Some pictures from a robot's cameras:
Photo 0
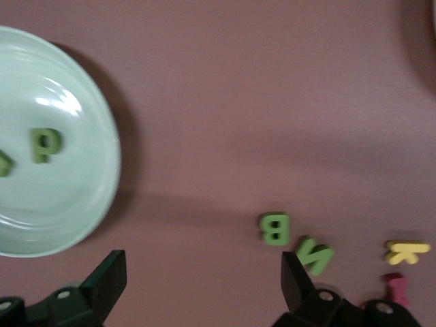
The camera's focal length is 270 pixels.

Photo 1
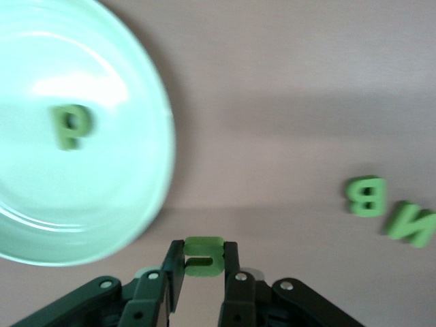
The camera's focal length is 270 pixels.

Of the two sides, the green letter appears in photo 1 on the right.
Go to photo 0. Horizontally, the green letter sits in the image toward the left.
